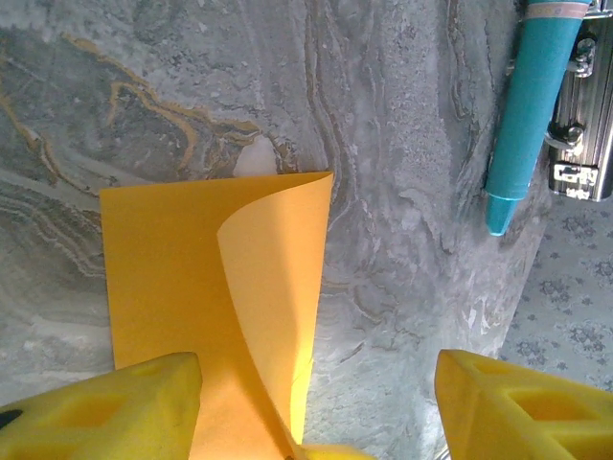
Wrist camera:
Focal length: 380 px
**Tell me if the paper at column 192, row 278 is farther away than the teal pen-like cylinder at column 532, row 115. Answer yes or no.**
no

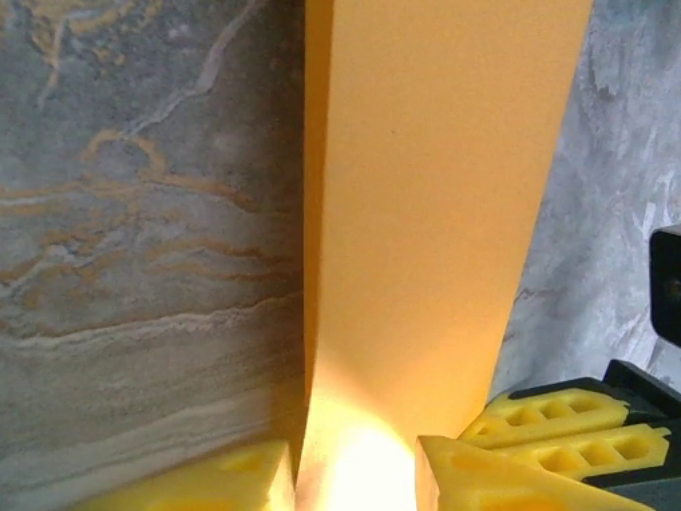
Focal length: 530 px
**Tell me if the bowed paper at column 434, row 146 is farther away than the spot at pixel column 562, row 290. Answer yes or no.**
no

